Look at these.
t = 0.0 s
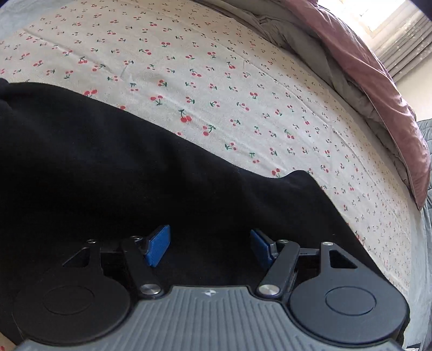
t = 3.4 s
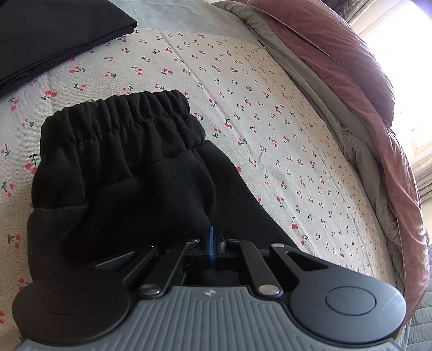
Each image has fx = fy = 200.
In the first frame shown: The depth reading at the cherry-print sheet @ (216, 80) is 24 cm.
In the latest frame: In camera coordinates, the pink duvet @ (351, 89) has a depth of 45 cm.
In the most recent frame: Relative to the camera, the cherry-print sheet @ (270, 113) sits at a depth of 32 cm.
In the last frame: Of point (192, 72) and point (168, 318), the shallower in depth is point (168, 318).
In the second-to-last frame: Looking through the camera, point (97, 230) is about 11 cm away.
